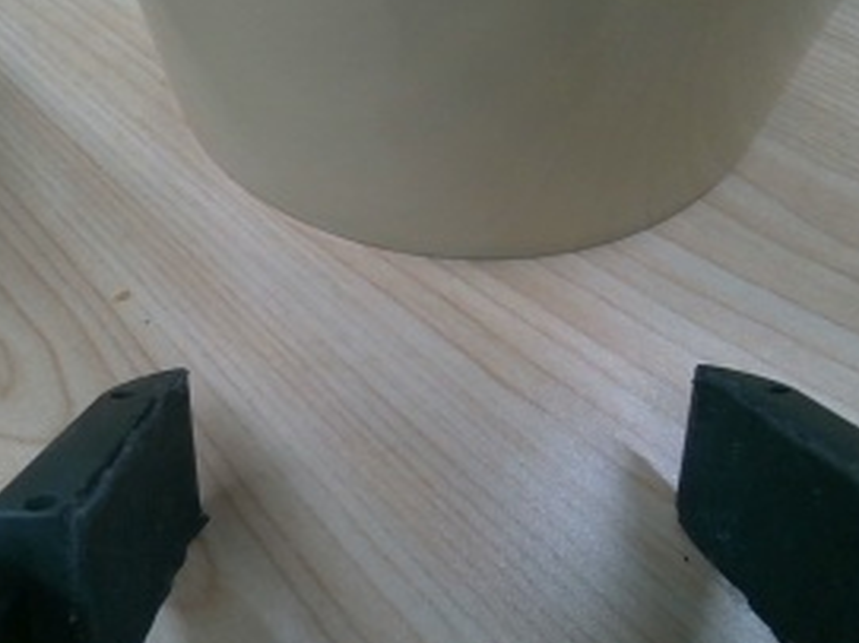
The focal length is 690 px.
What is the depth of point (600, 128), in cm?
10.3
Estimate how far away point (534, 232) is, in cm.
12.1
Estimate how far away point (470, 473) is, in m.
0.107
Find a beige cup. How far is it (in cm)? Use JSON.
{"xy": [458, 115], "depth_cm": 9.9}
